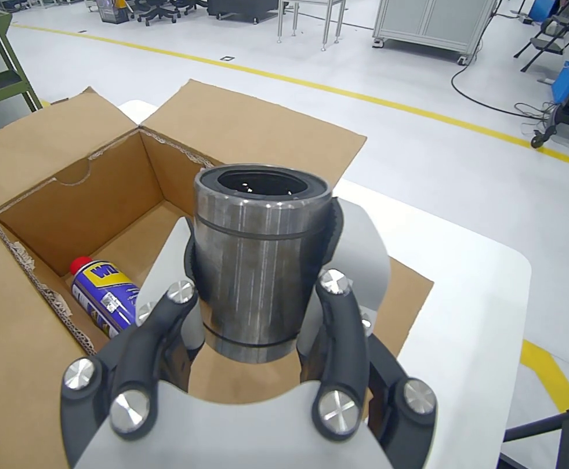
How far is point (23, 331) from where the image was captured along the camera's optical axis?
0.634ft

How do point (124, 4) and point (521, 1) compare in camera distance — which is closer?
point (124, 4)

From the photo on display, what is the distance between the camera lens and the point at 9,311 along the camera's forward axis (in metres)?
0.201

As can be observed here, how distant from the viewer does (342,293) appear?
8.3 centimetres

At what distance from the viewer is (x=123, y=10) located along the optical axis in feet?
11.495

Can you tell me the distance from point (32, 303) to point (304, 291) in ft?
0.826

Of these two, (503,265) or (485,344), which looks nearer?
(485,344)

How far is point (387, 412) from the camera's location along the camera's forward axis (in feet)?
0.244

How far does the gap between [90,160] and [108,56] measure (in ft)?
11.535

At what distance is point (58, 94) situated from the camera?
2109mm

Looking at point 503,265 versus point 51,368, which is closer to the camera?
point 51,368

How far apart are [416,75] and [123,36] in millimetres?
3588

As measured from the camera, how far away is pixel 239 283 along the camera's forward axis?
3.67 inches

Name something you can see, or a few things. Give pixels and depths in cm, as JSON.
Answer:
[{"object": "cylinder", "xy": [257, 268], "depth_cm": 9.0}, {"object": "box", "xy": [31, 170], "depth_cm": 30.8}, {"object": "spray can", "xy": [104, 294], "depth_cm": 31.4}]

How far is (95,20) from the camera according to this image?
3.756 m

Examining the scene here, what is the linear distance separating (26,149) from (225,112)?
10.84 inches

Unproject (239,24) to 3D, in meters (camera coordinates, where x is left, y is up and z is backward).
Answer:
(0.613, 2.850, -3.524)

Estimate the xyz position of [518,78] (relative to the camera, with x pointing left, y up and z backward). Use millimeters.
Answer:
(-2123, 1405, -2554)
